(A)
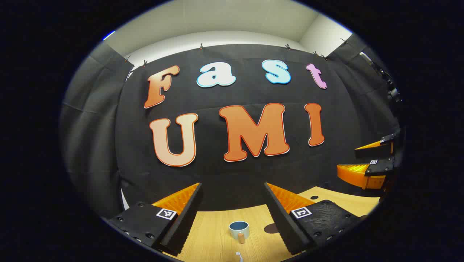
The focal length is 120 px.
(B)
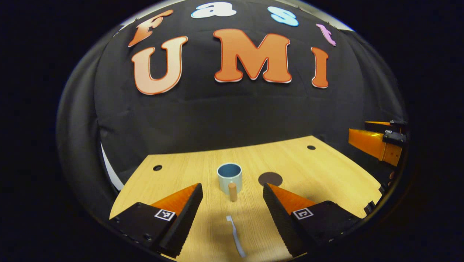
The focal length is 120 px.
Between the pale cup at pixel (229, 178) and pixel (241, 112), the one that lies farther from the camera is pixel (241, 112).
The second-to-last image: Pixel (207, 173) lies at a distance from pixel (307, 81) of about 94 cm.
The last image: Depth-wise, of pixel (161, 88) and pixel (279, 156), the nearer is pixel (161, 88).
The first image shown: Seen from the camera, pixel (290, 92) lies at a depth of 61 cm.
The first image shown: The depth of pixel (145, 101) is 59 cm.
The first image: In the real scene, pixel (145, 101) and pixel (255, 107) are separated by 70 cm, point to point.
